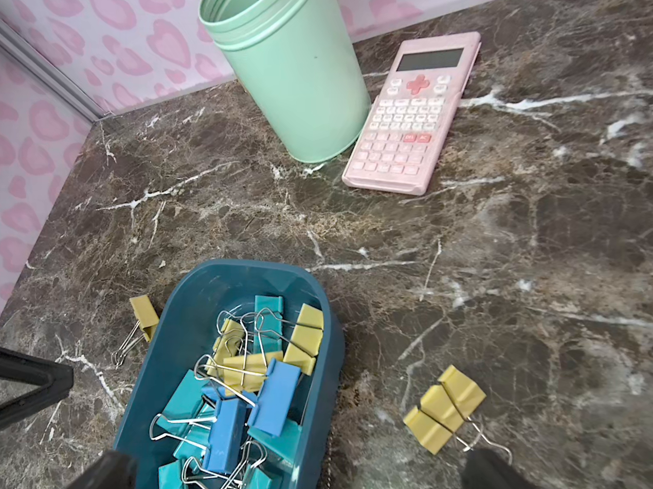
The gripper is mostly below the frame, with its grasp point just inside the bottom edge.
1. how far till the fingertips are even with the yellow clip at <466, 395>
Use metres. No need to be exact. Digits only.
0.10
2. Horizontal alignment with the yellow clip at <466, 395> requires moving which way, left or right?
right
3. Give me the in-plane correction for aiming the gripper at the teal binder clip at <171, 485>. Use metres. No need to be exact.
0.10 left, 0.19 down
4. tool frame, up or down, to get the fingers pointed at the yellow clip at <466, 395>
down
